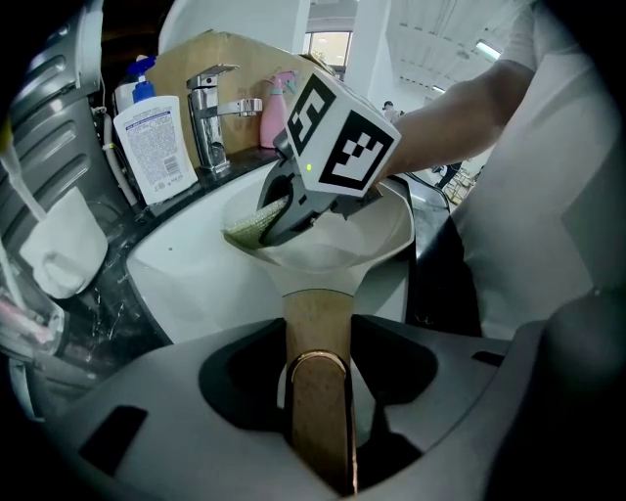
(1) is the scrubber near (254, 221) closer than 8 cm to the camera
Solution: No.
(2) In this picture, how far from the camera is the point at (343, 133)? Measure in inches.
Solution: 3.0 in.
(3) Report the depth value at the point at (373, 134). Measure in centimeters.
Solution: 8.2 cm.
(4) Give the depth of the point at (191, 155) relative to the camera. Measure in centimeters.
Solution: 21.7 cm.
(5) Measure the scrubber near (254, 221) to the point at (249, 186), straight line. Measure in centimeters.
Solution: 14.8 cm.
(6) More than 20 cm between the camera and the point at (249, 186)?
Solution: Yes.
